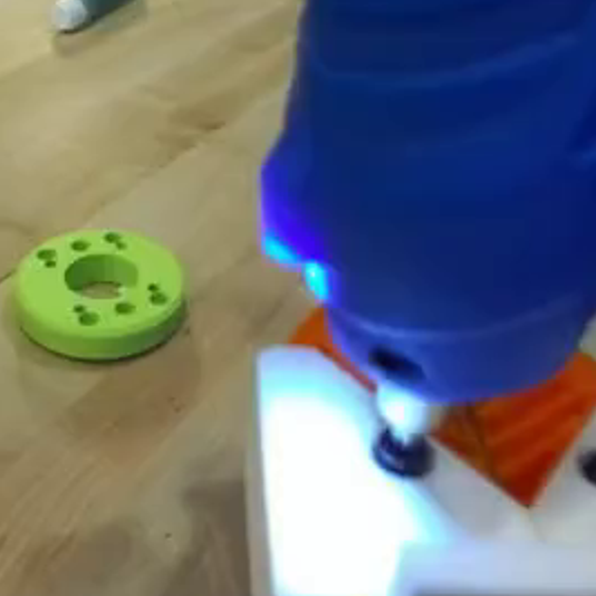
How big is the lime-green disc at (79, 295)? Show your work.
Real size ≈ 8.3 cm
Endpoints: (16, 295), (184, 295)
Apparent size = 184 − 16 = 168 px
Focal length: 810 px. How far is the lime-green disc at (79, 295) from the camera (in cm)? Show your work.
Depth = focal length × real size / apparent size = 810 × 8.3 / 168 = 40.0 cm
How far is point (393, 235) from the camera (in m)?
0.107
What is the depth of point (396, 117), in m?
0.098
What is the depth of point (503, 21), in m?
0.088
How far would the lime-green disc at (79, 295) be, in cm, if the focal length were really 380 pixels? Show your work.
Depth = focal length × real size / apparent size = 380 × 8.3 / 168 = 18.8 cm
